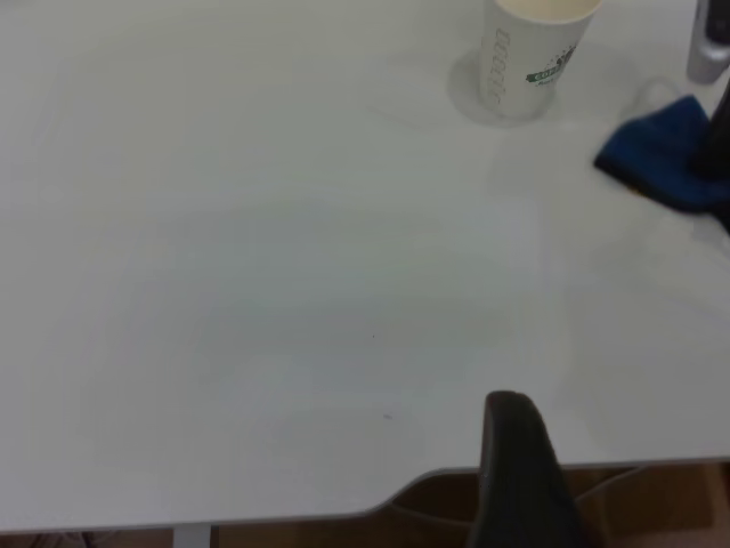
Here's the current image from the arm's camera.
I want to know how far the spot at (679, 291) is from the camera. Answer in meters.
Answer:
0.526 m
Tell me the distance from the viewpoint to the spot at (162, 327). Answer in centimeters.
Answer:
51.0 cm
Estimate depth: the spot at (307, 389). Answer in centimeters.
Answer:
49.0 cm
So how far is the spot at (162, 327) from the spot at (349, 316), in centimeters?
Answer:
13.6 cm
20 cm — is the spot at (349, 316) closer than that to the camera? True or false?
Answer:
false
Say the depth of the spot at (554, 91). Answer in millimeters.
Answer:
612 mm
